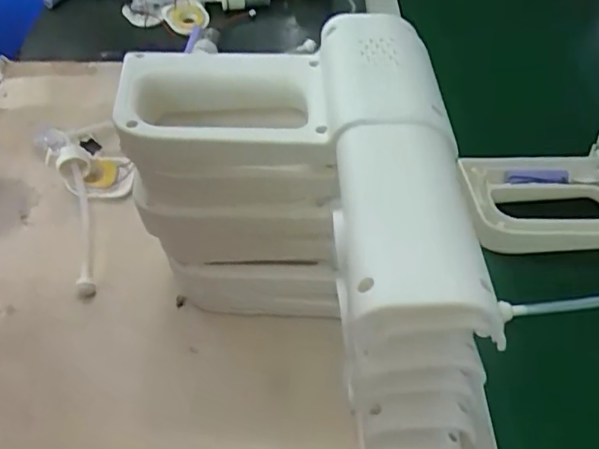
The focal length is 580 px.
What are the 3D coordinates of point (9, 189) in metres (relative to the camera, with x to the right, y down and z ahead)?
(-0.254, -0.031, 0.510)

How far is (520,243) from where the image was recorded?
45.1 centimetres

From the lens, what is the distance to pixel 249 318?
1.388ft

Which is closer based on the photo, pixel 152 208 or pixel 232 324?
pixel 152 208

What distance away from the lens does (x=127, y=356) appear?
0.402m

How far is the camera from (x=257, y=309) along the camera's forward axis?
0.418m

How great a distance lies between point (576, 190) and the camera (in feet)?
1.552

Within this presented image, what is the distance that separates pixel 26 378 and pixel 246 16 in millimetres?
488

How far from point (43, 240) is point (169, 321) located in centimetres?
13.3

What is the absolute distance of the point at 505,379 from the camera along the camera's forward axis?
0.460 metres

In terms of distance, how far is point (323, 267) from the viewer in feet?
1.262

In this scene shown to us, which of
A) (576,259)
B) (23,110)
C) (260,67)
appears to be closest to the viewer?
(260,67)

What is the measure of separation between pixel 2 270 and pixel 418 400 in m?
0.336

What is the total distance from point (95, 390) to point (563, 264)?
0.361 metres

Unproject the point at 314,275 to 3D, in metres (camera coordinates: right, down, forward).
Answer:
(0.010, 0.034, 0.390)

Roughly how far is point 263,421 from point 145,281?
6.16 inches

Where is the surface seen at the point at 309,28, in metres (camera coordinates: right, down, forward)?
(0.014, -0.272, 0.807)

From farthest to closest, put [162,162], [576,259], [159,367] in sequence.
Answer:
[576,259]
[159,367]
[162,162]

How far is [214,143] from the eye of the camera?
30.7 cm

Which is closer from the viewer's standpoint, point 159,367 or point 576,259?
point 159,367

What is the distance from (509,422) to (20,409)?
1.223ft

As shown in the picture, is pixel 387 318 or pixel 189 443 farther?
pixel 189 443

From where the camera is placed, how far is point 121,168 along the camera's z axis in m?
0.523
